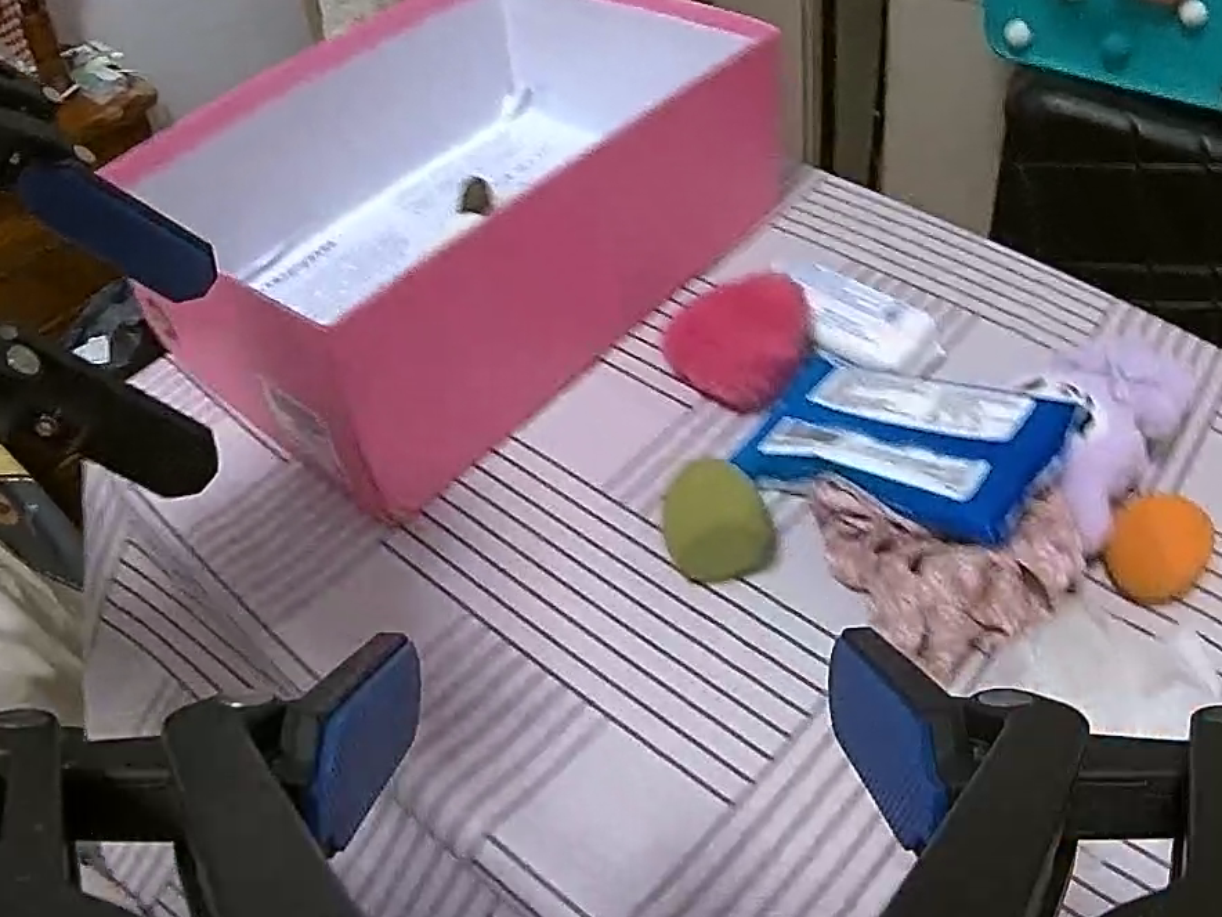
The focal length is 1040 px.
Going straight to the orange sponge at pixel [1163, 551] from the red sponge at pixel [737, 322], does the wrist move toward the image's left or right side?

right

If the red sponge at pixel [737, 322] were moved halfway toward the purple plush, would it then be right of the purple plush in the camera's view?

no

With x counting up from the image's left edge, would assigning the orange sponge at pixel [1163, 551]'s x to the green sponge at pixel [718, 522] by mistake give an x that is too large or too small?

too large

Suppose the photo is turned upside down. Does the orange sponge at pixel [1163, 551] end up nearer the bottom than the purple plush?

no

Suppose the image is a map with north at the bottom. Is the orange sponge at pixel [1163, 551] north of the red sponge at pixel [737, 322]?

yes

